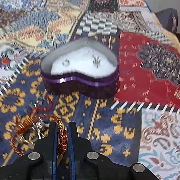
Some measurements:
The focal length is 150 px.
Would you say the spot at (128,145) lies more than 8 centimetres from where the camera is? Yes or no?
yes

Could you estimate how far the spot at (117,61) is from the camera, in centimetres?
17.4 centimetres

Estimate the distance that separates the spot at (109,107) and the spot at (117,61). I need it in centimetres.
5.5 centimetres

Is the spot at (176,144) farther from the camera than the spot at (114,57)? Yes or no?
no

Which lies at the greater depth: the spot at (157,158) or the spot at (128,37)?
the spot at (128,37)

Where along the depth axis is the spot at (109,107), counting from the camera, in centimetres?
16.7 centimetres

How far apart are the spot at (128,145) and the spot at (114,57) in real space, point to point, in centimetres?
10.5 centimetres

